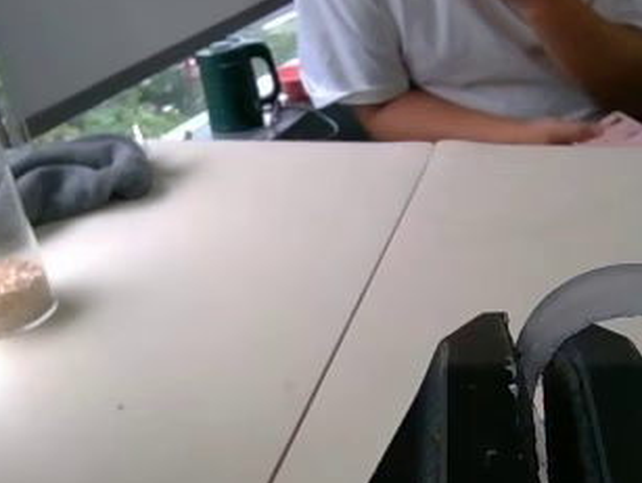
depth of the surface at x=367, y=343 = 0.50m.
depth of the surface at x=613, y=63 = 0.96m.
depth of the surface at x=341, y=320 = 0.52m.
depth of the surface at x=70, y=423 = 0.47m.
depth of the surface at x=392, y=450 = 0.08m.
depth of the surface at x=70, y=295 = 0.59m.
